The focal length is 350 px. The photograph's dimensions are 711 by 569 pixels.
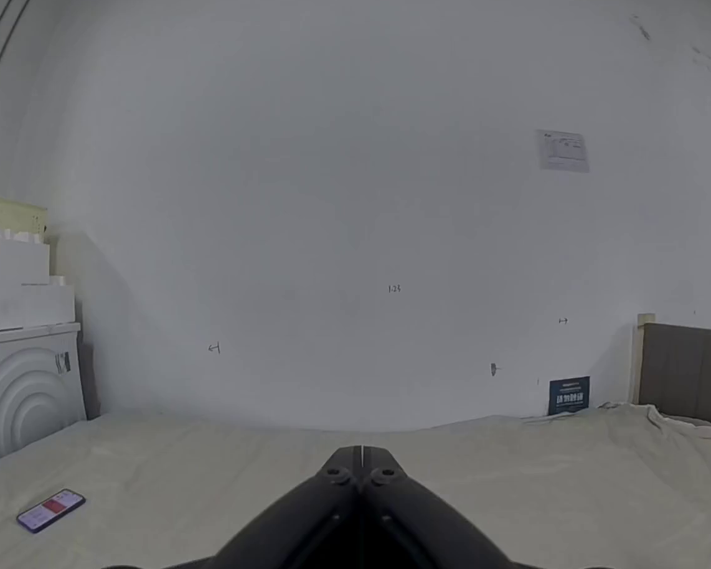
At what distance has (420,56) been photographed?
1.185 metres

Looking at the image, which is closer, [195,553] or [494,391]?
[195,553]

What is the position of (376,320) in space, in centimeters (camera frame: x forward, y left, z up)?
(116.9, -7.2, -11.9)

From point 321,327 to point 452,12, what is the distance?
4.624 feet

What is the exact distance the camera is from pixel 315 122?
1201 mm

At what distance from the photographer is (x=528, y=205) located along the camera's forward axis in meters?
1.149

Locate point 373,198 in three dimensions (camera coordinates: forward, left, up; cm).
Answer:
(118.2, -6.2, 29.5)

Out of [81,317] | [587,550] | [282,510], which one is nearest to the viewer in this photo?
[282,510]

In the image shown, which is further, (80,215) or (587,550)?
(80,215)

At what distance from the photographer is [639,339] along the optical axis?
3.417 feet

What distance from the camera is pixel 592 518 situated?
0.464 m

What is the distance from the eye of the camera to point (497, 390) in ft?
3.719

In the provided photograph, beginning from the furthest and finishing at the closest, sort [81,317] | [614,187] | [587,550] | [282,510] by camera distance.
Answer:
[81,317]
[614,187]
[587,550]
[282,510]

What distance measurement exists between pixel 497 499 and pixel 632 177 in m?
1.341

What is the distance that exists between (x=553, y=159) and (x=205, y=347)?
4.841ft

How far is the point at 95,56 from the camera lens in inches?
51.02

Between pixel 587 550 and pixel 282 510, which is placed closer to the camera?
pixel 282 510

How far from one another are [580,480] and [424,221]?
90.3 cm

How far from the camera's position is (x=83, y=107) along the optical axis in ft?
4.226

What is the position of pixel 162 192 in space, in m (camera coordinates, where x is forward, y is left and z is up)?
(1.236, 0.760, 0.367)

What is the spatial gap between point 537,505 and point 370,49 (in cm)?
154.4

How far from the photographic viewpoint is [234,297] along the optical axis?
1203mm

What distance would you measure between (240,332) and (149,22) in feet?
5.407
